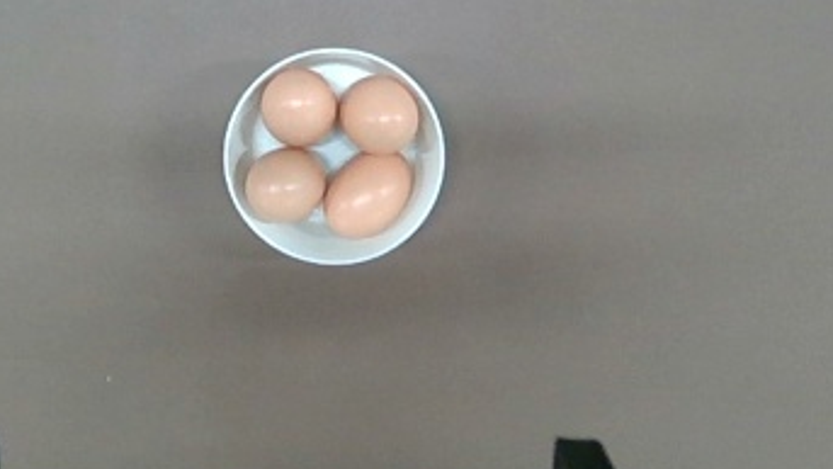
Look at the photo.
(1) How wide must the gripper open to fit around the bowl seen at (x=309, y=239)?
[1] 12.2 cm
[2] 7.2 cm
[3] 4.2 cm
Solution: [1] 12.2 cm
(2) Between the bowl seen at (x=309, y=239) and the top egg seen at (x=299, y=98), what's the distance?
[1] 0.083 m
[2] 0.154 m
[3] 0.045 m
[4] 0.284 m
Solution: [1] 0.083 m
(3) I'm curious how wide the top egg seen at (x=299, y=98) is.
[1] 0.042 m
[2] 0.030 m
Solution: [1] 0.042 m
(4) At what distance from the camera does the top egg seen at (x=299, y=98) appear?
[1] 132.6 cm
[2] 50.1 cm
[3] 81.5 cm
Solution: [2] 50.1 cm
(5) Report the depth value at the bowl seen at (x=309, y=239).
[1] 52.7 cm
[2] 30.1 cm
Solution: [1] 52.7 cm
